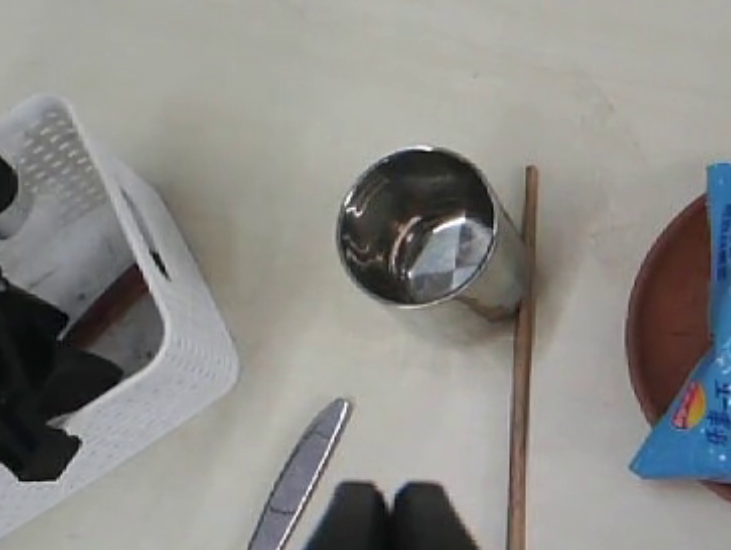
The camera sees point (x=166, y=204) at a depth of 20.7 inches.
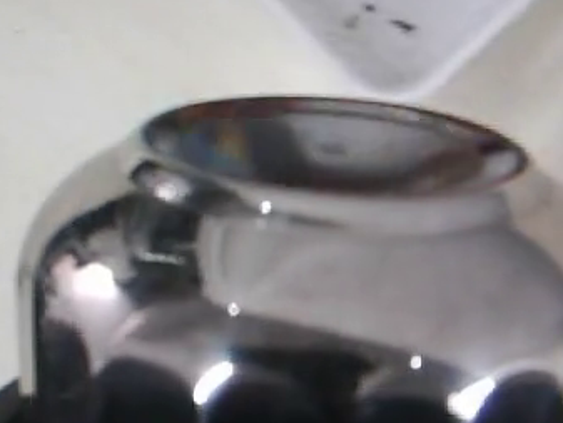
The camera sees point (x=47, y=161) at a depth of 14.2 inches.
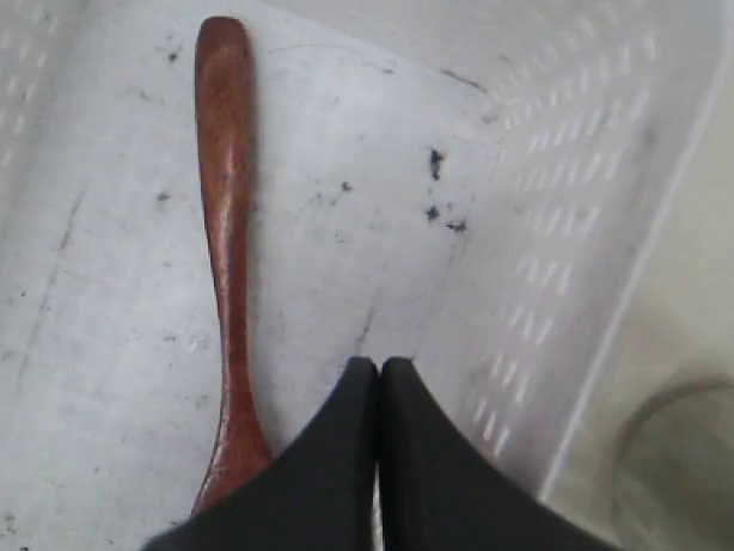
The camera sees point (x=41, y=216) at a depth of 6.6 inches.
